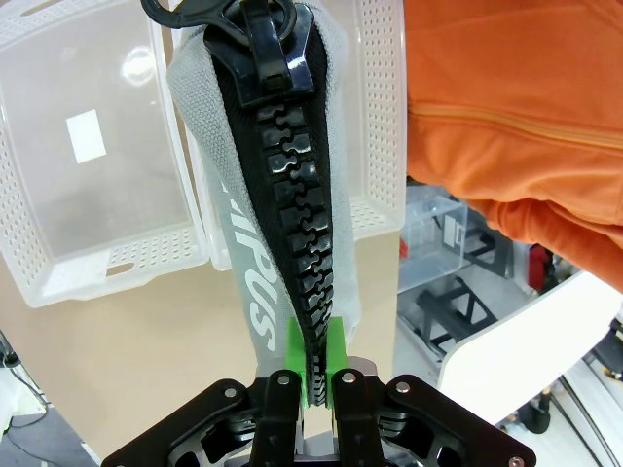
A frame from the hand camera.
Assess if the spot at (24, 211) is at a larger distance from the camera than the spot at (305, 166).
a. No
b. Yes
b
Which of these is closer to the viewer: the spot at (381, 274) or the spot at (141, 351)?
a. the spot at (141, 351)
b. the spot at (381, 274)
a
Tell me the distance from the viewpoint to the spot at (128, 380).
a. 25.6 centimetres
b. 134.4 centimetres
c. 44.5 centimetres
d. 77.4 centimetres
c
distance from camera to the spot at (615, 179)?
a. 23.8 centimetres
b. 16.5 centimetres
a
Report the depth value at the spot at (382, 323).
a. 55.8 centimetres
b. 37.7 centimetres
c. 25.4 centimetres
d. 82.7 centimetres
a
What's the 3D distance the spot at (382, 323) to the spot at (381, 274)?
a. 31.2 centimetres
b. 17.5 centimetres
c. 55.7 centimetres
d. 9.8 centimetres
d
